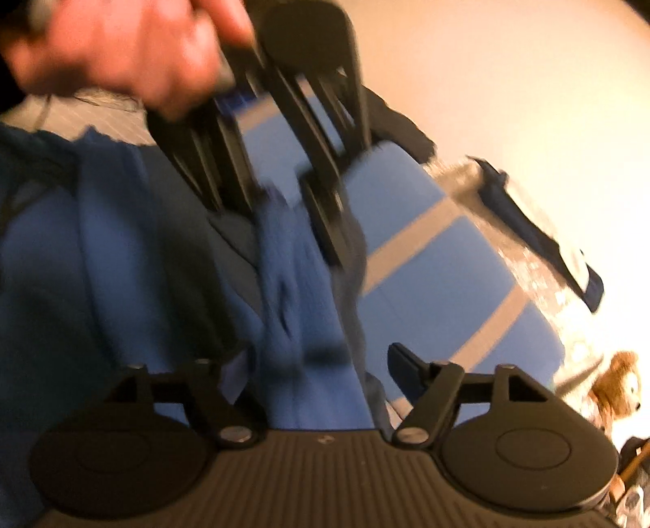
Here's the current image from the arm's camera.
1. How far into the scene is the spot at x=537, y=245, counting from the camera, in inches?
about 20.0 in
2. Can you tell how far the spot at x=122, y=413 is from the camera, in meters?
about 0.055 m
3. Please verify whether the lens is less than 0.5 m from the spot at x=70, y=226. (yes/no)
yes
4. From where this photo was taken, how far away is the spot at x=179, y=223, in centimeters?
about 33.6 cm
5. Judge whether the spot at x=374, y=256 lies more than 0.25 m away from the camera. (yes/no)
yes
